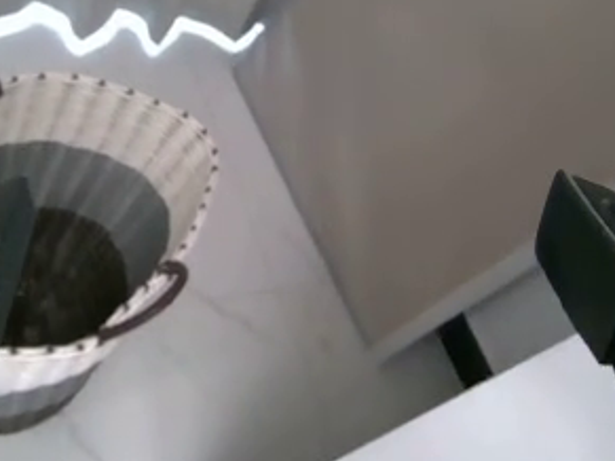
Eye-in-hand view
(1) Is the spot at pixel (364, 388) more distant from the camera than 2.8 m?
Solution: No.
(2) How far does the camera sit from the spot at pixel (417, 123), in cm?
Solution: Maybe 137 cm.
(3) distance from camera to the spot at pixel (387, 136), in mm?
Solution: Roughly 1426 mm.
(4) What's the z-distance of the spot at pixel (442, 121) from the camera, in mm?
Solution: 1332 mm.
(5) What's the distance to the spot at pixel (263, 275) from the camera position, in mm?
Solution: Roughly 1452 mm from the viewpoint.
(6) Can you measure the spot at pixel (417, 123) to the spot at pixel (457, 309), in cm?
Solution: Around 37 cm.
